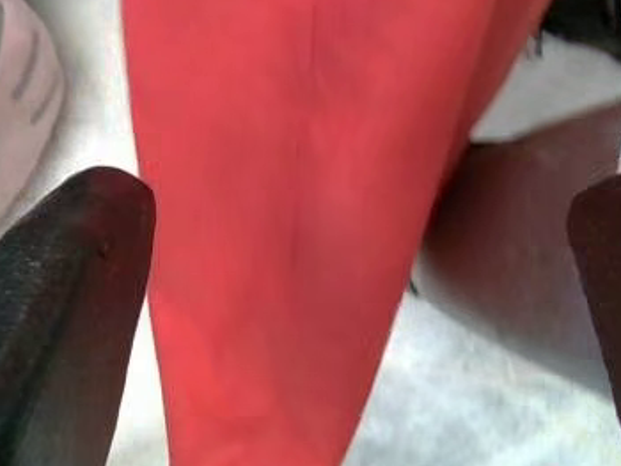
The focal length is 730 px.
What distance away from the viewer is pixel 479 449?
66.0 centimetres

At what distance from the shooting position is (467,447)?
0.662 m

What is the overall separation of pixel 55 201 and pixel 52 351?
0.028m

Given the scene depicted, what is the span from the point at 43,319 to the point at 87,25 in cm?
73.7

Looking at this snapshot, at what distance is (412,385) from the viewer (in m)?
0.670

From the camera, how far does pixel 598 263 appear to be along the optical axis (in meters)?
0.096

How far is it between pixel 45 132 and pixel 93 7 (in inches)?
6.07

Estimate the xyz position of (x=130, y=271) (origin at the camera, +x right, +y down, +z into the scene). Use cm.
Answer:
(-2.2, 0.5, 9.0)

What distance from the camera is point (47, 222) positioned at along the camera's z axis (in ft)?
0.259

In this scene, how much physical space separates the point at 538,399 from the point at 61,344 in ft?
2.116

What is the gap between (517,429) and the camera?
2.152 feet

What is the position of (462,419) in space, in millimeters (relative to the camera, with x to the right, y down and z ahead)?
(136, 166, 663)

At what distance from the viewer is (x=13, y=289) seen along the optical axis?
2.63 inches

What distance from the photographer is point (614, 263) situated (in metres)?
0.091

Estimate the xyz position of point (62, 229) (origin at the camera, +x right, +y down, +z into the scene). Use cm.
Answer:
(-2.7, 0.0, 7.7)

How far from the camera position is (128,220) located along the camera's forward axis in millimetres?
88
